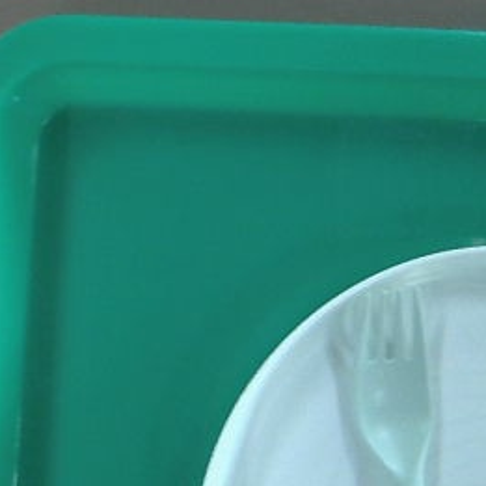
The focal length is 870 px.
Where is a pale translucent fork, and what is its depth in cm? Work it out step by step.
Pixel: (384, 380)
Edge pixels: (353, 433), (434, 423)
Apparent size = sqrt((434 - 353)^2 + (433 - 423)^2) = 82 px
True size ≈ 2.6 cm
Distance from the camera = focal length * true size / apparent size = 870 * 2.6 / 82 = 27.6 cm
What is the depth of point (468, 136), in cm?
29.1
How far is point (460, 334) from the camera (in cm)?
27.9
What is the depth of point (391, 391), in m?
0.276
